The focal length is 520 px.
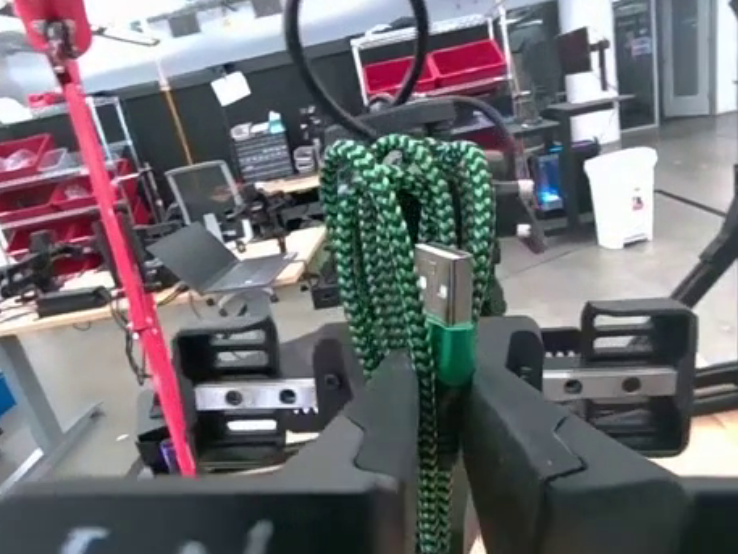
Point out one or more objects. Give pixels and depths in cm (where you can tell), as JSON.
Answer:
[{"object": "green plug sleeve", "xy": [448, 349], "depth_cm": 9.4}, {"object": "cable", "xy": [398, 217]}]

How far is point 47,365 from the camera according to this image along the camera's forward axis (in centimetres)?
381.5

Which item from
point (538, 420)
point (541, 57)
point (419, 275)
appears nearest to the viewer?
point (538, 420)

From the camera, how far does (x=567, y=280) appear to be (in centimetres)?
339.6

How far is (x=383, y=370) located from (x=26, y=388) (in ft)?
9.80

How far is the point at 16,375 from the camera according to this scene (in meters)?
2.50

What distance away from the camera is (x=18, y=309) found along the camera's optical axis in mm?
2118

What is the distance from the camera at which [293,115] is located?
476.7 centimetres

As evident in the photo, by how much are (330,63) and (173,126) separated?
149.3 centimetres

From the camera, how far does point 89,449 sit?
8.591 feet

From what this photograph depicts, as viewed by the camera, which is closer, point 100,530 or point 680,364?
point 100,530

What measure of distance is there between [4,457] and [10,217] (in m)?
2.71

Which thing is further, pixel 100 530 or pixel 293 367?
pixel 293 367

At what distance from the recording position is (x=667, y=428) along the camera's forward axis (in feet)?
0.60

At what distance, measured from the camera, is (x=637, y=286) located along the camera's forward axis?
3.07 m

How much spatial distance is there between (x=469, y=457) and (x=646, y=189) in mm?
4074

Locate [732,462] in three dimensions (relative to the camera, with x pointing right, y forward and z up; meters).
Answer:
(0.389, 0.534, -0.199)

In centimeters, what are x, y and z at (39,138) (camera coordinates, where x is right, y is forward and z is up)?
(-283.4, 462.6, 119.5)
